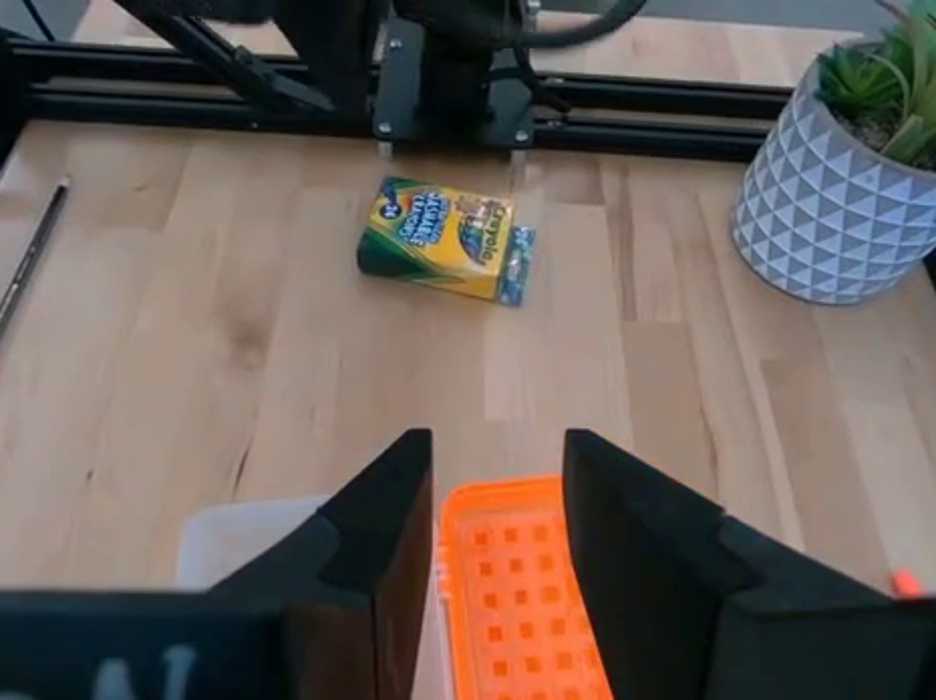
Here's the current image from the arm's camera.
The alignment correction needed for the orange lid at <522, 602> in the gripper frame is thirty-six millimetres to the right and one hundred eighty-six millimetres down.
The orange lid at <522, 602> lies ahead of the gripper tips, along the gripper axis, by one hundred eighty-four millimetres.
